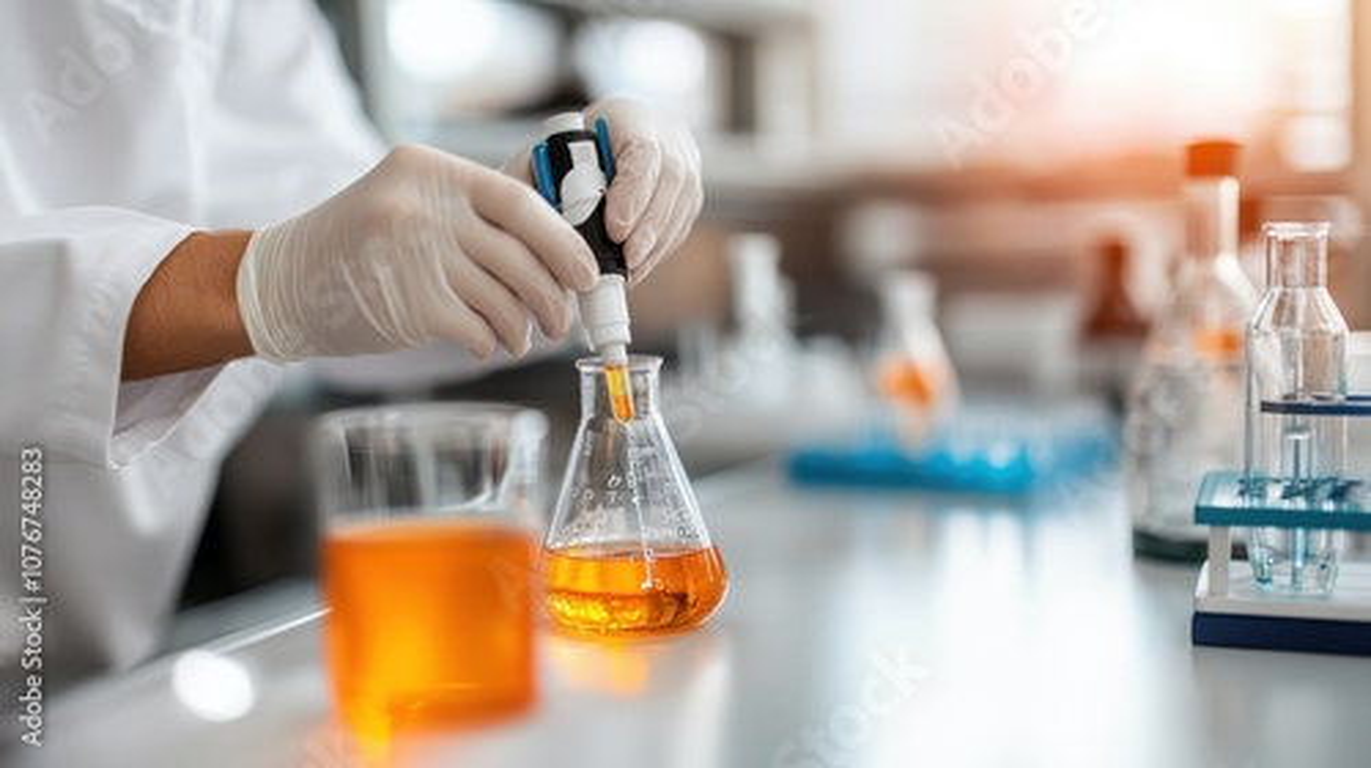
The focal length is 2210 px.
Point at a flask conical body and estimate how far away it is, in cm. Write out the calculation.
Position in the image: (626, 522)
Opposite edges: (629, 357), (637, 632)
Size in pixels = sqrt((637 - 629)^2 + (632 - 357)^2) = 275 px
Physical size ≈ 12.7 cm
Distance = focal length * physical size / size in pixels = 2210 * 12.7 / 275 = 102.1 cm
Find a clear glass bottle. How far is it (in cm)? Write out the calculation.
Position in the image: (1191, 366)
Opposite edges: (1163, 552), (1224, 146)
Size in pixels = sqrt((1224 - 1163)^2 + (552 - 146)^2) = 411 px
Physical size ≈ 23.5 cm
Distance = focal length * physical size / size in pixels = 2210 * 23.5 / 411 = 126.4 cm
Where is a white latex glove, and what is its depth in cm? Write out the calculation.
Position in the image: (412, 264)
Opposite edges: (239, 286), (585, 245)
Size in pixels = sqrt((585 - 239)^2 + (286 - 245)^2) = 348 px
Physical size ≈ 15.5 cm
Distance = focal length * physical size / size in pixels = 2210 * 15.5 / 348 = 98.4 cm
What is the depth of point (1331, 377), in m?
1.026
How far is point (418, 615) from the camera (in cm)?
94.2
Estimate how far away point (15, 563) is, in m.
1.274
